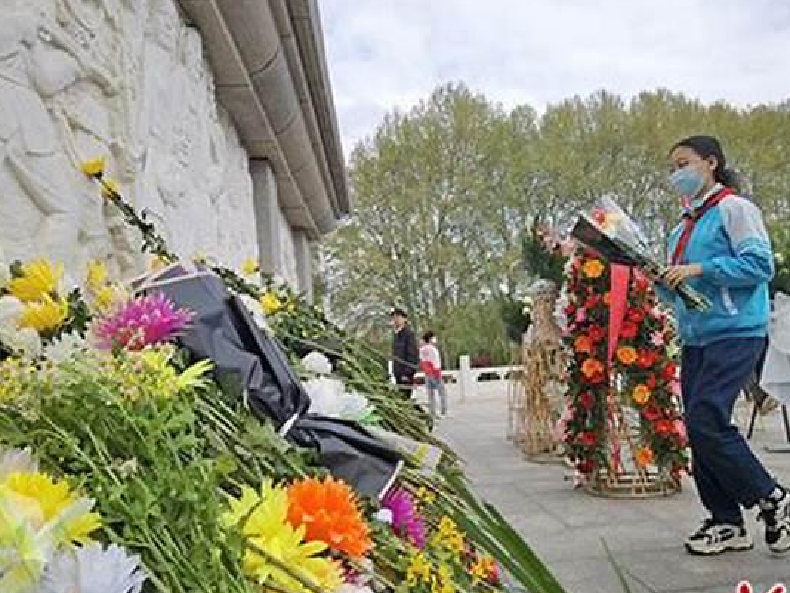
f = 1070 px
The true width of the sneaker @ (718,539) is 0.11 m.
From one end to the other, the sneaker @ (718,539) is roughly 0.23 m.
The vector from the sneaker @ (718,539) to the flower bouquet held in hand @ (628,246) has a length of 1.11 m.
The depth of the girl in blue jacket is 3.71 m.
